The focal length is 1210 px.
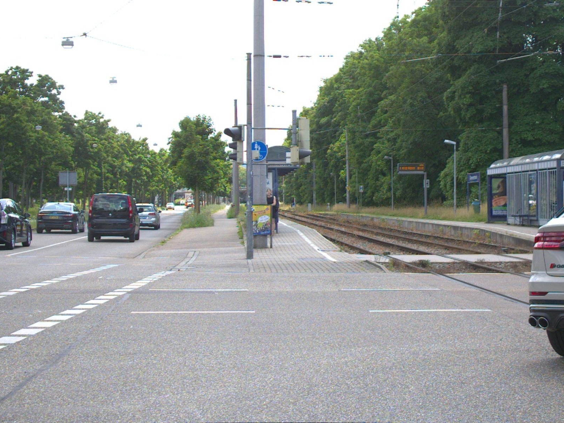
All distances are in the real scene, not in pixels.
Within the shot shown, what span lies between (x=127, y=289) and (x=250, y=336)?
669 cm

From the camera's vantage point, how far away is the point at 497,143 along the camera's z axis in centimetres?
7340

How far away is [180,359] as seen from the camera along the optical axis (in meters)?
10.9

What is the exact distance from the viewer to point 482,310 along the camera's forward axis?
1535 cm

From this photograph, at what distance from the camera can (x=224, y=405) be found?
331 inches

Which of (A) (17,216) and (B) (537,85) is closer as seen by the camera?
(A) (17,216)

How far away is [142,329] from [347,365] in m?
3.47

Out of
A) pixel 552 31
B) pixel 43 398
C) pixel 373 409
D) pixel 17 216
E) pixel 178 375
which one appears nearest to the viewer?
pixel 373 409

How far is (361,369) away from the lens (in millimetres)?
10055

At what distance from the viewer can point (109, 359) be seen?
10.8 meters

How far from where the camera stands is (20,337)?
12.3 metres

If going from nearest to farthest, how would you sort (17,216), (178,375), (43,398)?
1. (43,398)
2. (178,375)
3. (17,216)

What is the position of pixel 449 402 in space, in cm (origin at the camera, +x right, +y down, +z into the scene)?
(118, 133, 848)

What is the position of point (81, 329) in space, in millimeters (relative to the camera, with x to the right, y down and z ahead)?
(-2176, 1275, 13144)

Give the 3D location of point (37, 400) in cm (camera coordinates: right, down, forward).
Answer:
(-174, 134, 862)

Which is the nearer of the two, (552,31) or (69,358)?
(69,358)

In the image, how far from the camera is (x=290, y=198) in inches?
1660

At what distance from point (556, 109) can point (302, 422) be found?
234 feet

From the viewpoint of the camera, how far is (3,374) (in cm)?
985

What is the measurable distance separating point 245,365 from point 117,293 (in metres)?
7.92

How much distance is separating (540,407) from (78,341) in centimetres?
541

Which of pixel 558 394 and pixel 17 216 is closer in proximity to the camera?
pixel 558 394

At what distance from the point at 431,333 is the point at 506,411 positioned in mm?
4635
